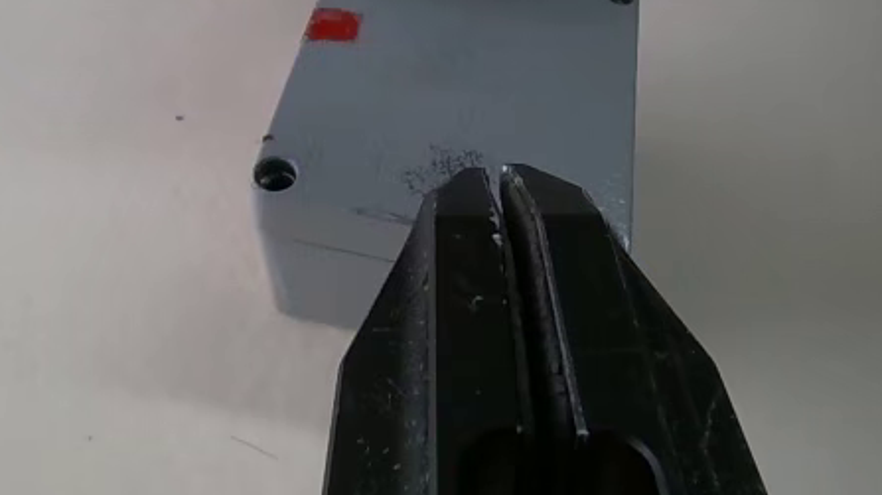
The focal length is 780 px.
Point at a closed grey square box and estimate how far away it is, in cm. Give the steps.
Position in the image: (456, 105)
Opposite edges: (268, 130), (633, 142)
Size in the image = sqrt((633 - 268)^2 + (142 - 130)^2) = 365 px
Real size ≈ 7.2 cm
Distance from the camera = focal length * real size / size in the image = 780 * 7.2 / 365 = 15.4 cm
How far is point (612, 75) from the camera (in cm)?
16.4
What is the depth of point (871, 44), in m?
0.264
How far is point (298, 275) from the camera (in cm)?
16.6
